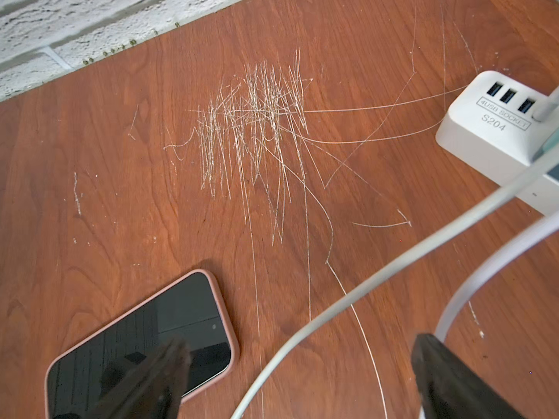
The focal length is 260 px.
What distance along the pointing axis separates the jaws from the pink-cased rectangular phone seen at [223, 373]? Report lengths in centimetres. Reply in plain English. For the fingertips to be even with the pink-cased rectangular phone seen at [223, 373], the arm must advance 5.0 centimetres.
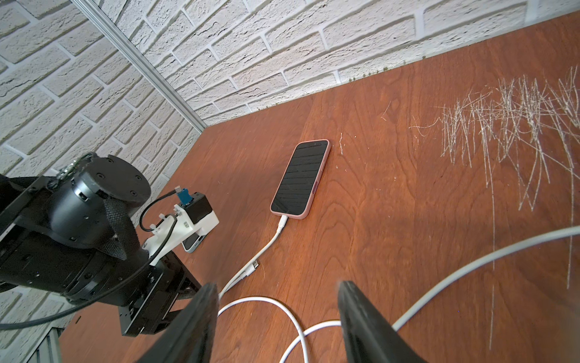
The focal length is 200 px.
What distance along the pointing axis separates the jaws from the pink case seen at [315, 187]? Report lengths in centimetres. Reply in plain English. For the fingertips to be even with the pink case seen at [315, 187], the arm must advance 23.0 centimetres.
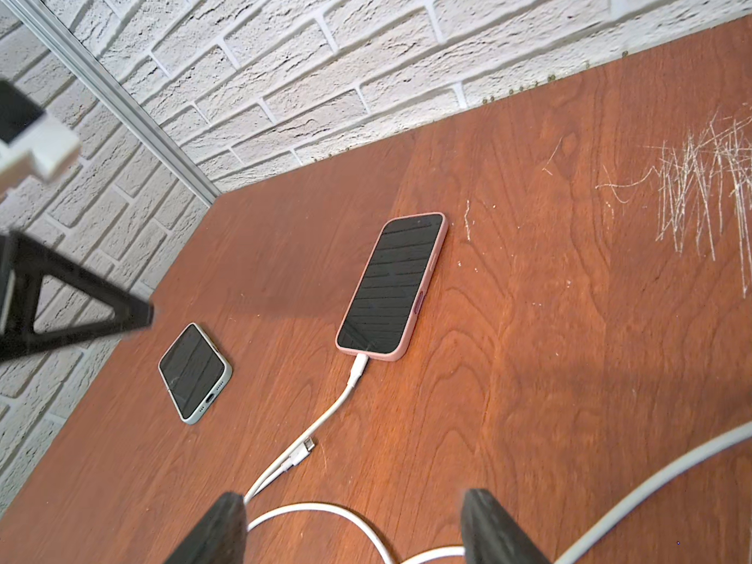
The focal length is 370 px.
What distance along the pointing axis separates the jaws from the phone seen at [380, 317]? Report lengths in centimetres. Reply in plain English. For the fingertips to be even with the phone seen at [380, 317], the arm must advance 23.2 centimetres.
